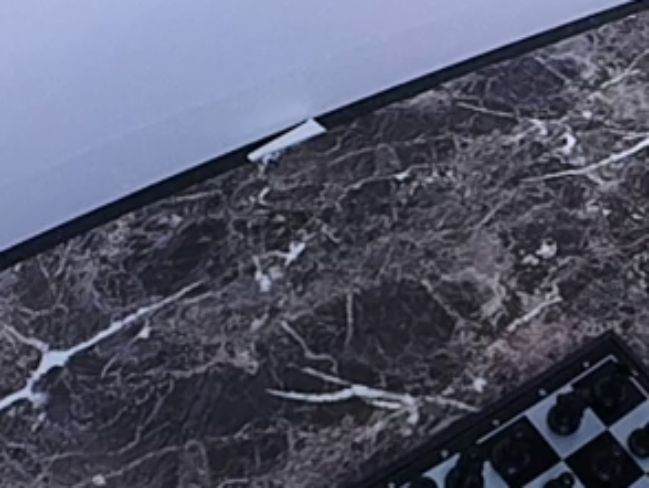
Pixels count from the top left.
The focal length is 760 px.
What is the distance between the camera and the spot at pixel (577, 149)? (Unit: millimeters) The depth is 523 mm.
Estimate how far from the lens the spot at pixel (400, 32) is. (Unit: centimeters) Its depth is about 56.5 cm.
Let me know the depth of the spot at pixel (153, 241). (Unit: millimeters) Looks like 480 mm.
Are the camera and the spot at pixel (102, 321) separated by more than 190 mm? Yes
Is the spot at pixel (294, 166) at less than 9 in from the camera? No
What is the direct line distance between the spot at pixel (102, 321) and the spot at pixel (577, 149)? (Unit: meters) I get 0.345 m.
